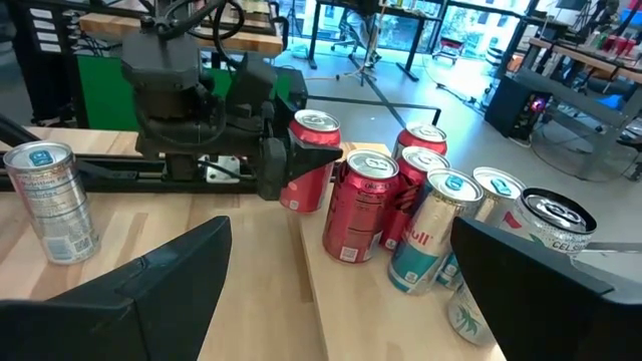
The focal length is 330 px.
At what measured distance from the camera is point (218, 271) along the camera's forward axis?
9.4cm

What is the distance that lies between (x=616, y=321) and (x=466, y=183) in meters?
0.265

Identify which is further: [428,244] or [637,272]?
[637,272]

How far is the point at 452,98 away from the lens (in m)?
3.905

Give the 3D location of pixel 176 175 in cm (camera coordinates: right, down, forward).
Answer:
(-21.5, -0.2, 48.9)

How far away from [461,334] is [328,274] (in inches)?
5.66

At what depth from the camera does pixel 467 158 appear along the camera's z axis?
262.8 cm

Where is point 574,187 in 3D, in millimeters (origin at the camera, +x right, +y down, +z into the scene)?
(1982, 76, 2493)

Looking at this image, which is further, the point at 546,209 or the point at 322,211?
the point at 322,211

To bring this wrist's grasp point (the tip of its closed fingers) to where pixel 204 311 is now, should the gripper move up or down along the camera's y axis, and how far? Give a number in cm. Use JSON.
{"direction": "down", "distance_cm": 1.7}

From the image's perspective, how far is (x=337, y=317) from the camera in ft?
1.042

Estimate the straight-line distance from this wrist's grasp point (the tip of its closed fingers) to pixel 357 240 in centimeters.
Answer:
24.1

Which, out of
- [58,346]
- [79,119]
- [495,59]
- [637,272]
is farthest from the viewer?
[495,59]

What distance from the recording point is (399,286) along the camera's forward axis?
349 mm

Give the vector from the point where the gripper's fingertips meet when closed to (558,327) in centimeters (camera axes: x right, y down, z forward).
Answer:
(3.9, 1.3, -4.3)

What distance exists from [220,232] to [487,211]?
0.285 meters

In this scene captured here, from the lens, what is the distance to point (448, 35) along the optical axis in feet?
15.680

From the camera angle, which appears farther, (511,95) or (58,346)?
(511,95)

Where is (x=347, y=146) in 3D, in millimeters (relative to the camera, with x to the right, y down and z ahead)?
(63, -66, 707)

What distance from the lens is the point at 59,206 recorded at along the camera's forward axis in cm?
32.6

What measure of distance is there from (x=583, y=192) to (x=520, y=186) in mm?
2817

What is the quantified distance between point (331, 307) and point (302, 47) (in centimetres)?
457.0

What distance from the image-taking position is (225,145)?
13.46 inches

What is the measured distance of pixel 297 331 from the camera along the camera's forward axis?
0.346 meters

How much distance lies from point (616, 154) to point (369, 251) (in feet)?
12.597

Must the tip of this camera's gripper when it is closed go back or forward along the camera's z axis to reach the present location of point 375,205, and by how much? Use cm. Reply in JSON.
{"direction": "forward", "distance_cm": 20.9}

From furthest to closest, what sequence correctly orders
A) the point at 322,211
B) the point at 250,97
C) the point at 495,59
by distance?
the point at 495,59, the point at 322,211, the point at 250,97
